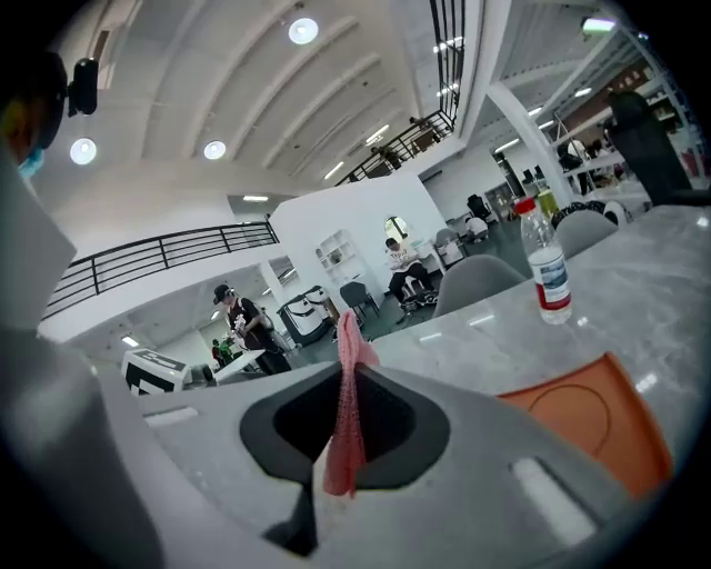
So how far away from us is the spot at (x=260, y=210) in this picture? Answer in m. Reply in plain English.

Along the camera's viewing axis, the spot at (x=260, y=210) is 4.83 m out.

Along the viewing direction, how far away is the spot at (x=260, y=181)? Answer in m. Reply in plain English.

The range from the camera to the spot at (x=260, y=181) is 4.64 m.

How far into the scene is the spot at (x=432, y=227), counting from the camera? Answer in m. Reply in plain English.

The camera is separated from the spot at (x=432, y=227) by 2.87 m.

How far is the spot at (x=260, y=210) away from the spot at (x=387, y=231)? Answer in m. Reply in plain English.

Between the spot at (x=260, y=210) and the spot at (x=387, y=231), the distance is 4.19 m.

Kindly provide the distance between the spot at (x=412, y=246) and the spot at (x=429, y=226). Answer in m. Reply in plain English.

Measured point to point, the spot at (x=412, y=246) and the spot at (x=429, y=226) are 0.57 m apart.

